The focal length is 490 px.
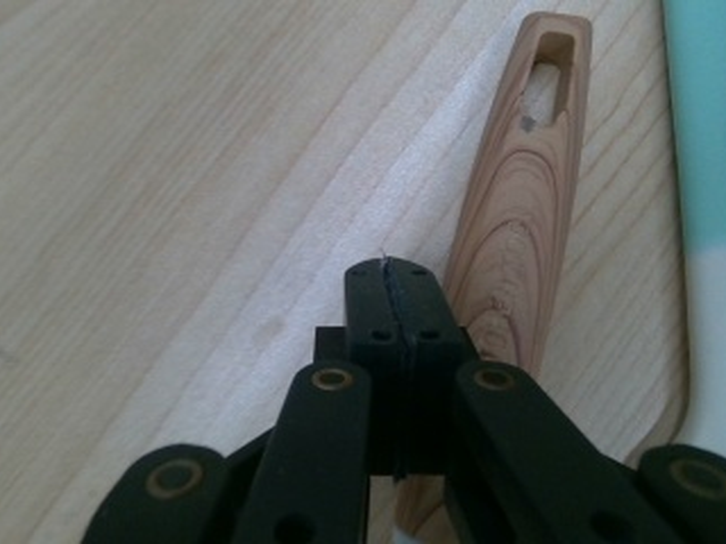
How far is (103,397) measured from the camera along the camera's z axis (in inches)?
4.94

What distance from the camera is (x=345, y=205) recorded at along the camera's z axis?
4.87 inches

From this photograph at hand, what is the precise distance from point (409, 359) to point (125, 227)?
0.295 feet

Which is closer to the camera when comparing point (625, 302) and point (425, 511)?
point (425, 511)

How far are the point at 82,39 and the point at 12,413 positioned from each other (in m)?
0.105

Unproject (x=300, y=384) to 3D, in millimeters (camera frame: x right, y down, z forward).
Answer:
(-9, 16, 70)

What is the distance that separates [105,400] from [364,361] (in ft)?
0.280

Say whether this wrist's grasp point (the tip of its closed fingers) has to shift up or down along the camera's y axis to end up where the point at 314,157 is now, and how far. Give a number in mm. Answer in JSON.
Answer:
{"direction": "up", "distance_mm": 36}

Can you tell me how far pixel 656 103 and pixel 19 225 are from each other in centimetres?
16.7

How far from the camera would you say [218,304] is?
0.125 metres

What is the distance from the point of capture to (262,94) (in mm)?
126

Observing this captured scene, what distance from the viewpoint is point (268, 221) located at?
0.125 metres

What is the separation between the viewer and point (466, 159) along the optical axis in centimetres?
12.2

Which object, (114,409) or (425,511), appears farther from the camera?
(114,409)

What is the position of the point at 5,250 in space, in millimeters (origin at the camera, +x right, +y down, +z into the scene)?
(-99, -6, 129)

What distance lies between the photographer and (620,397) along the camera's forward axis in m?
0.117

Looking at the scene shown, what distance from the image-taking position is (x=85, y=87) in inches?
5.12

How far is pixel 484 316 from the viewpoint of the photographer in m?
0.093

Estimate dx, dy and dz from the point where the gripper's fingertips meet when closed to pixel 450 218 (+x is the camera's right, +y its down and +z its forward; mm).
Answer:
(18, -19, 9)

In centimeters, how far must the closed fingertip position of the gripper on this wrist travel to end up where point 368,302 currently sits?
2.5

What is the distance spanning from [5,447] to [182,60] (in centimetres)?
11.6

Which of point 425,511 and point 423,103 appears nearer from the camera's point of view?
point 425,511

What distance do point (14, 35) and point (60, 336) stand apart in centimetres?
8.7

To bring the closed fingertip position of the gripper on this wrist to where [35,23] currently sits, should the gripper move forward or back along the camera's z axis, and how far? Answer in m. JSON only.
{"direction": "forward", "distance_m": 0.019}

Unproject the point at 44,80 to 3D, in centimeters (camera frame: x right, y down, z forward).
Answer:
(-8.9, -5.4, 13.1)
